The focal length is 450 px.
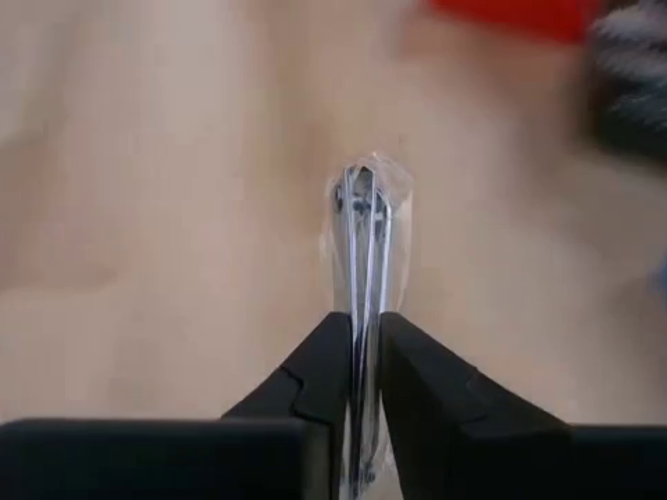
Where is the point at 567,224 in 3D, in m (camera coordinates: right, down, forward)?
(0.114, -0.012, 0.220)

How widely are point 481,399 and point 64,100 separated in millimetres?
240

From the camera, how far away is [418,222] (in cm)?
20.7

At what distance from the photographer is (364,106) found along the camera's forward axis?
0.25 meters

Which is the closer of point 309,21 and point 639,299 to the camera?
point 639,299

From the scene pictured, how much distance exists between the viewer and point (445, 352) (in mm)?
83

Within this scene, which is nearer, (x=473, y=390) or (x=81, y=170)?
(x=473, y=390)

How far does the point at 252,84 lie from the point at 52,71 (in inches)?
4.05

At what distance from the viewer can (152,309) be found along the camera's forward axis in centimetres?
16.3

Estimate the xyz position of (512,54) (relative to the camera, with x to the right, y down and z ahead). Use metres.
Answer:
(0.122, -0.134, 0.311)

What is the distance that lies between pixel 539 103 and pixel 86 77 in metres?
0.26

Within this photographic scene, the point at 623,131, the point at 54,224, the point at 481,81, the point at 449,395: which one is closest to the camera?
the point at 449,395

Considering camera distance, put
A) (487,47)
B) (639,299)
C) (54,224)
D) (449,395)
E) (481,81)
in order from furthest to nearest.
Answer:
(487,47), (481,81), (639,299), (54,224), (449,395)

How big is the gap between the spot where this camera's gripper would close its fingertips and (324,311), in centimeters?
6.5

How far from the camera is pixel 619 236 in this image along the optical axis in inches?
8.65

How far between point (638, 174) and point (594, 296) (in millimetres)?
102

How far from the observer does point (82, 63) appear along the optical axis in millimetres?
240

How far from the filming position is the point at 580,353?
6.99 inches

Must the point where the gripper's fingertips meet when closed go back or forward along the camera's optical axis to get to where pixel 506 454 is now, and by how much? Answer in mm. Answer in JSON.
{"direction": "back", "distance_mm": 62}

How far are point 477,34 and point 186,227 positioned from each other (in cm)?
25.6

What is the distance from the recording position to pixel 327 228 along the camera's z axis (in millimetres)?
196

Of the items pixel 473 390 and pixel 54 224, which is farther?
pixel 54 224

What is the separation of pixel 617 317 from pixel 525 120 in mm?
130

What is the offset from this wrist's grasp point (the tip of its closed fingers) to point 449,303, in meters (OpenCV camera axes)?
(0.037, 0.002, 0.074)

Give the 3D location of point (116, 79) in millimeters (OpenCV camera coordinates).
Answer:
(-115, -90, 236)

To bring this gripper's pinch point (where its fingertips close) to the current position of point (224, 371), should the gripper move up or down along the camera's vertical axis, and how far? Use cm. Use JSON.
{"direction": "down", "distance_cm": 2.2}

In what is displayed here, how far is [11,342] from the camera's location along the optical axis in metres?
0.15
